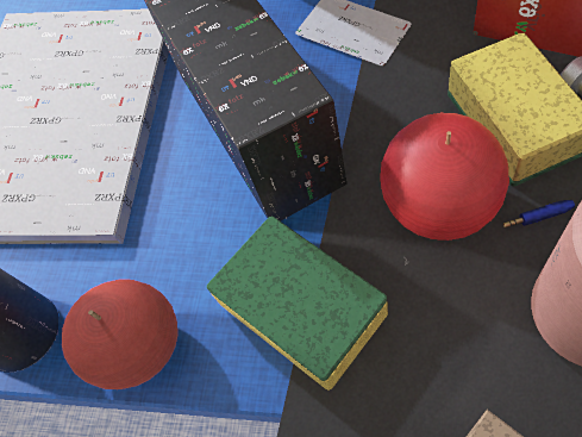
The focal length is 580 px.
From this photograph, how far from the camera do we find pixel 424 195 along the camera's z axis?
13.18 inches

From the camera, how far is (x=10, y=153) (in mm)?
469

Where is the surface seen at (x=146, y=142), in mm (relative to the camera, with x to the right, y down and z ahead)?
(-112, -60, 471)

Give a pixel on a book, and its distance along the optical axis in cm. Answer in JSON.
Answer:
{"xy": [52, 131], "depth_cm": 47.2}

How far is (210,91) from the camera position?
353 millimetres

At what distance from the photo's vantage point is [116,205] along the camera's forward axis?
431mm

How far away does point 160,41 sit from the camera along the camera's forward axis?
19.75 inches

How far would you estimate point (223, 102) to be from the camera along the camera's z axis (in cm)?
34.7

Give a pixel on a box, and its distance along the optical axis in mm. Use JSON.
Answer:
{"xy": [249, 83], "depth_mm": 351}

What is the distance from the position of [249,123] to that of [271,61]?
0.047m

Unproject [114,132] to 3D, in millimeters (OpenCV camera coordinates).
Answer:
(-134, -66, 462)

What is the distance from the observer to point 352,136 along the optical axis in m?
0.439

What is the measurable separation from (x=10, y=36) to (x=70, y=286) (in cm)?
25.0

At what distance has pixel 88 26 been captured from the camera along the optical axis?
523 mm
